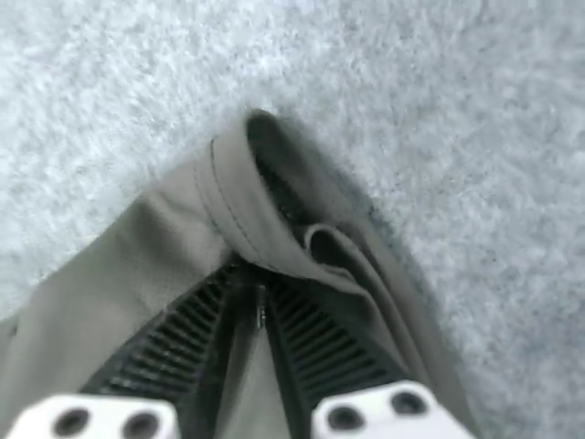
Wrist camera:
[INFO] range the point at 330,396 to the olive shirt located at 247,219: 4.9 centimeters
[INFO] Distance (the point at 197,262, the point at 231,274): 1.3 centimeters
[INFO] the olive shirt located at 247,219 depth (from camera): 11.1 centimeters
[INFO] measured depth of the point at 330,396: 8.1 centimeters
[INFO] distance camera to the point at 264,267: 11.5 centimeters
